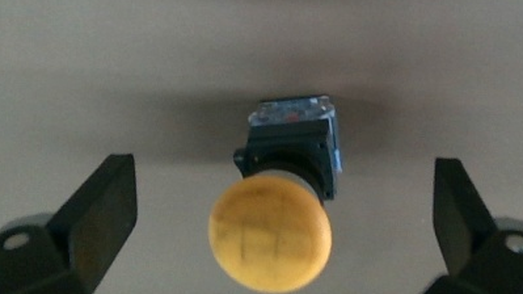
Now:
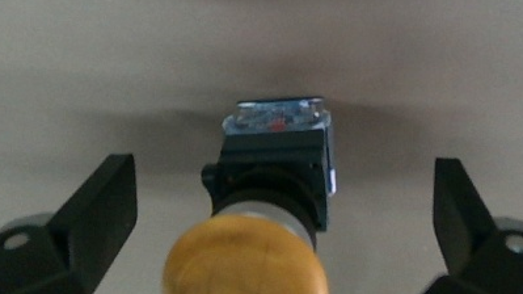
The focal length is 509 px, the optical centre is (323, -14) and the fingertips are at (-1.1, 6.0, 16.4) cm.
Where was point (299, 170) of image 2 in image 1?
[309, 150]
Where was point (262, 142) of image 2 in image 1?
[280, 130]
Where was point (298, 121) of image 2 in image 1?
[308, 113]
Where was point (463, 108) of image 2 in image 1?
[446, 97]
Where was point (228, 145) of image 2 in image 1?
[253, 133]
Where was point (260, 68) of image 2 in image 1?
[274, 65]
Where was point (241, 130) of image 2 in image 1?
[263, 122]
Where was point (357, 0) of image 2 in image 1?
[353, 7]
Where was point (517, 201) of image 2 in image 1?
[497, 175]
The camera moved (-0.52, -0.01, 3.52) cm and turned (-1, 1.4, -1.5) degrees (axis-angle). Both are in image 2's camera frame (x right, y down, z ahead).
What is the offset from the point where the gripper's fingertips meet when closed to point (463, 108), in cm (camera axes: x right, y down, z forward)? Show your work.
In image 1: (446, 97)
Lens distortion: small
Corrected for the turn = (446, 97) rotated by (1, -1.4, 1.5) degrees = (430, 90)
Disparity in x = 430 - 463 = -33 px
Pixels from centre = 430 - 323 = 107 px
Depth = (focal length * move right - pixels from centre * move ahead) / disparity = (509 * (-0.52) - 107 * 3.52) / (-33) = (-264.68 - 376.64) / (-33) = -641.32 / (-33) = 19.4 cm
Right of the camera = (x - centre x) * depth / focal length = (463 - 323) * 19.4 / 509 = 5.3 cm
Down from the camera = (y - centre y) * depth / focal length = (108 - (-14)) * 19.4 / 509 = 4.6 cm
From the fingertips = (right, down, depth) - fingertips = (5.3, 4.6, 19.4) - (-1.1, 6.0, 16.4) = (6.4, -1.4, 3.0) cm
Between the fingers? no
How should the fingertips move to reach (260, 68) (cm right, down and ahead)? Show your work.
In image 1: (274, 65)
Lens distortion: small
Corrected for the turn = (274, 65) rotated by (1, -1.4, 1.5) degrees = (260, 55)
Disparity in y = 55 - 68 = -13 px
Pixels from centre = 55 - (-14) = 69 px
Depth = (focal length * move down - pixels from centre * move ahead) / disparity = (509 * (-0.01) - 69 * 3.52) / (-13) = (-5.09 - 242.88) / (-13) = -247.97 / (-13) = 19.1 cm
Right of the camera = (x - centre x) * depth / focal length = (260 - 323) * 19.1 / 509 = -2.4 cm
Down from the camera = (y - centre y) * depth / focal length = (68 - (-14)) * 19.1 / 509 = 3.1 cm
From the fingertips = (right, down, depth) - fingertips = (-2.4, 3.1, 19.1) - (-1.1, 6.0, 16.4) = (-1.3, -2.9, 2.7) cm
Between the fingers? no
